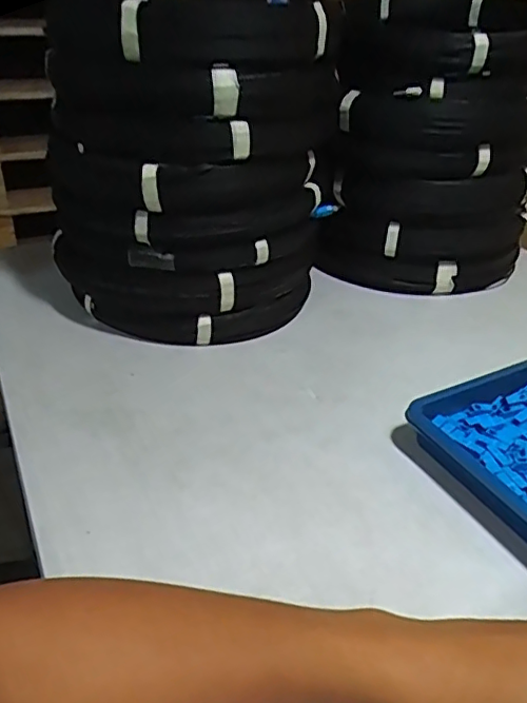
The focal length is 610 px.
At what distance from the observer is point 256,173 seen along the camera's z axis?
559 millimetres

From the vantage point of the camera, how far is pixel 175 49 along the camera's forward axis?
1.879 feet

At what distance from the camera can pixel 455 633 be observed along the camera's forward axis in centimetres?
29.6

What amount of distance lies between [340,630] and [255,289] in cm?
39.1

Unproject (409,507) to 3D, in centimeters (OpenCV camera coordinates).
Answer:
(11.7, 12.5, 48.1)

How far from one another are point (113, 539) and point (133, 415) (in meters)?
0.14

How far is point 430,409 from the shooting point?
531 mm

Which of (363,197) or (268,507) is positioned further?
(363,197)

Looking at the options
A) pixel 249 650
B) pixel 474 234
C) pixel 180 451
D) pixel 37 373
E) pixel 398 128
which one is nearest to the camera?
pixel 249 650

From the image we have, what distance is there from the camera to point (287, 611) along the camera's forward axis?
31.6cm

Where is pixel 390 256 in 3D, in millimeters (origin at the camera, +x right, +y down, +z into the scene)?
(155, -116, 744)

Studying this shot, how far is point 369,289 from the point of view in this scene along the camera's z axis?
764 mm

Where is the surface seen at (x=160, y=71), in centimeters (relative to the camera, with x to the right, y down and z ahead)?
(-9.3, -25.3, 55.7)

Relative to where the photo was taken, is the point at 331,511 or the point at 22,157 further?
the point at 22,157

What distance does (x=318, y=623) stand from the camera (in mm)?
303

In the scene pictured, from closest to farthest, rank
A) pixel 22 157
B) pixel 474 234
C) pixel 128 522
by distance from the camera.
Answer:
pixel 128 522 → pixel 474 234 → pixel 22 157

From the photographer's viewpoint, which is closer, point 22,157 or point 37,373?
point 37,373

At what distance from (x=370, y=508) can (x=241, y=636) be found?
20.1 centimetres

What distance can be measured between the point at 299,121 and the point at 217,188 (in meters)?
0.10

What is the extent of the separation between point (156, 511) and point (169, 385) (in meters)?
0.16

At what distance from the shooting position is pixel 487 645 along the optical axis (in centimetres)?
28.5

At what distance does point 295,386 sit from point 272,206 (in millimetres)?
175

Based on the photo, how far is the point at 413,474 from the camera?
20.10 inches
